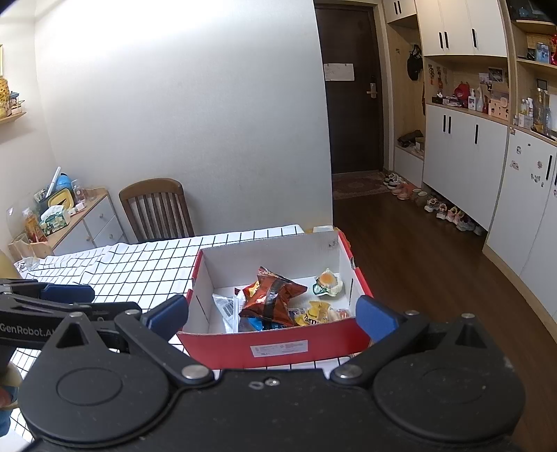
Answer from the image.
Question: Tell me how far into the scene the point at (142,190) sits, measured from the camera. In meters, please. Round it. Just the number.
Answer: 1.26

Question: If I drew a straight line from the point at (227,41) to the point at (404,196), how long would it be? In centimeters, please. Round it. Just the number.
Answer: 212

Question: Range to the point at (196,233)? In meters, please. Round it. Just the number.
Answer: 1.48

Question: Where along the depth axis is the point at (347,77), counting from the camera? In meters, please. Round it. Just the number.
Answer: 2.39

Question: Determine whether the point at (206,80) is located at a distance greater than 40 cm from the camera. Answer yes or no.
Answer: yes

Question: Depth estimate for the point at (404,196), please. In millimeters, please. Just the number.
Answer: 2336

